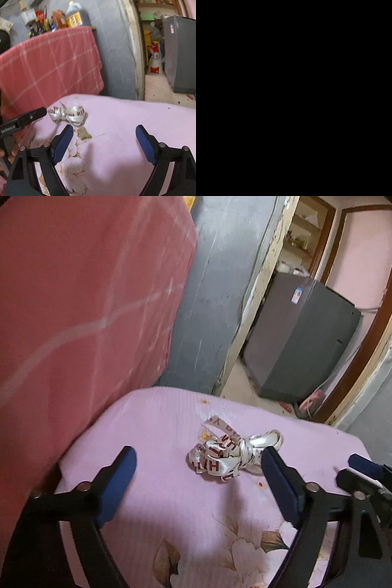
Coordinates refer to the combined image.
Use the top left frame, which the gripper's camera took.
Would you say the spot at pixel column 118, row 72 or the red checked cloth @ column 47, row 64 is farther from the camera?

I'd go with the spot at pixel column 118, row 72.

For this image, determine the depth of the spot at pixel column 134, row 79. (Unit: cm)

58.8 cm or so.

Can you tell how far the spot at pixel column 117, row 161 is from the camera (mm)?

112 mm or so.

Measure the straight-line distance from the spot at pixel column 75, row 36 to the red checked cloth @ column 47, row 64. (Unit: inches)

Around 7.5 in.

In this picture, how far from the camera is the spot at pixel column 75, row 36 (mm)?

I'd estimate 344 mm.

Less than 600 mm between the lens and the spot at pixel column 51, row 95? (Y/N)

Y.

